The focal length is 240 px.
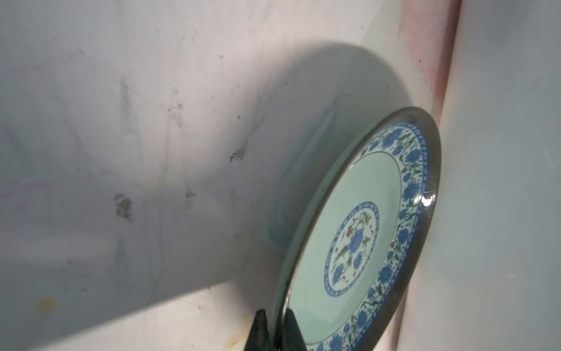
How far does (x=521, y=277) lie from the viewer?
0.434 ft

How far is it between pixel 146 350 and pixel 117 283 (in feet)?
0.10

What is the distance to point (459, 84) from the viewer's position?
0.15 m

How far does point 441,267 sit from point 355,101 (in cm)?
13.6

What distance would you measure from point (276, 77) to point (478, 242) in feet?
0.51

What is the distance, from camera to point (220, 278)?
98mm

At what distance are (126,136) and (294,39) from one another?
67mm

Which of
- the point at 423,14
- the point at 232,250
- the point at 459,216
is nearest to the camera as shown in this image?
the point at 232,250

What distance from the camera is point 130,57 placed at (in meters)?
0.07

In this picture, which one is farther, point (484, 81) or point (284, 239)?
point (484, 81)

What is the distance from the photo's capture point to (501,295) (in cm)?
14.1

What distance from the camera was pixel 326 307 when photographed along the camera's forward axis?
0.14 m

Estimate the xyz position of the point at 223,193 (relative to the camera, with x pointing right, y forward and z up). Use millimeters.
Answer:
(-22, 90, -7)

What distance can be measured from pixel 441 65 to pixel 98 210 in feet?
0.63

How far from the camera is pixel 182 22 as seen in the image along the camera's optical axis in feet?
0.23

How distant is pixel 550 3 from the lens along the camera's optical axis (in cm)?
11.5

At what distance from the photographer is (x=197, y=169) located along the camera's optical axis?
8.3cm

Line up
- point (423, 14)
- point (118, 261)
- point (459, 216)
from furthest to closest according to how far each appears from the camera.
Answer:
point (459, 216) > point (423, 14) > point (118, 261)

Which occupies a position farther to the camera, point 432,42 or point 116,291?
point 432,42

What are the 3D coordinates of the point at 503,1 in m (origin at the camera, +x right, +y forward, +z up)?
(0.113, 0.128, 0.082)

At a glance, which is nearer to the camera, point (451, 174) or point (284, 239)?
point (284, 239)

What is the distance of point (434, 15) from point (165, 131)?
157 mm

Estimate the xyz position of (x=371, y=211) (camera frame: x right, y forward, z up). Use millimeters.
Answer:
(54, 143, -21)
